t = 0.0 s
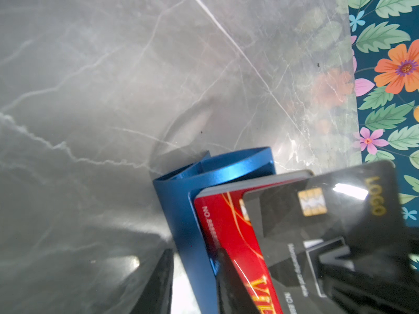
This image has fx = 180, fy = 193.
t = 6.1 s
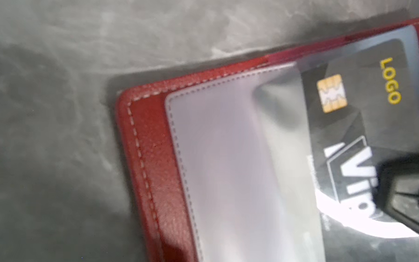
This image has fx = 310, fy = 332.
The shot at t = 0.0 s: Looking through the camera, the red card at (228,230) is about 8 cm away.
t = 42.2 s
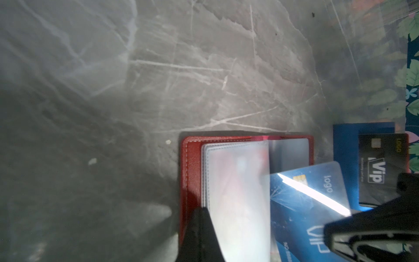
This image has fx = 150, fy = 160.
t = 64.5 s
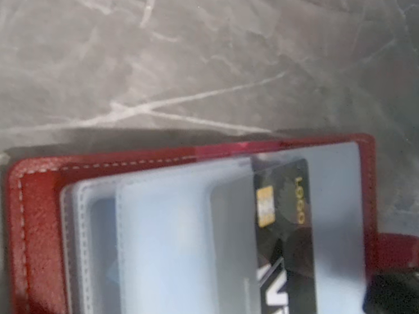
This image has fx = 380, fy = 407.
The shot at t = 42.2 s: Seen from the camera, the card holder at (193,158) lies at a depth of 9 cm.
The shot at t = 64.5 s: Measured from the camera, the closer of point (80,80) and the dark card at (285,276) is point (80,80).
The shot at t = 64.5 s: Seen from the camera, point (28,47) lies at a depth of 8 cm.
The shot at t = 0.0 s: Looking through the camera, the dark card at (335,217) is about 7 cm away.
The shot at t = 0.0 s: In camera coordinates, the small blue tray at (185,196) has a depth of 8 cm.
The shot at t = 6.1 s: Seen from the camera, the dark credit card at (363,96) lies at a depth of 13 cm.
